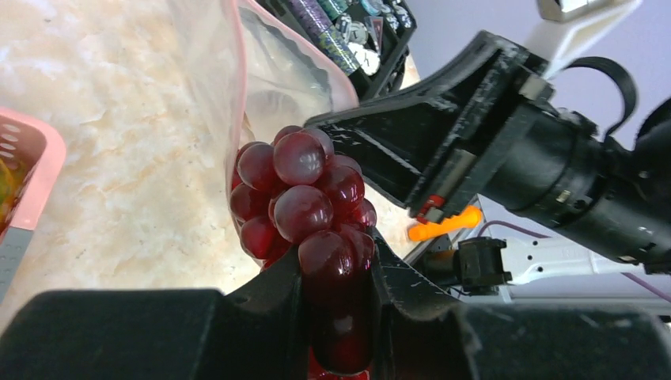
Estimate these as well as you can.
Of the surface at [594, 243] and the surface at [106, 35], the shallower in depth is the surface at [594, 243].
Taking the surface at [331, 218] as the reference, the surface at [569, 245] is farther away by 32.8 cm.
The distance between the camera and the surface at [403, 38] comes out to 64.3 cm.
The distance between the camera and the surface at [532, 162] comes out to 17.2 cm.
distance from the surface at [532, 162] to the surface at [569, 245] is roughly 35.1 cm
The distance from the camera to the surface at [545, 288] is 79.3 cm.
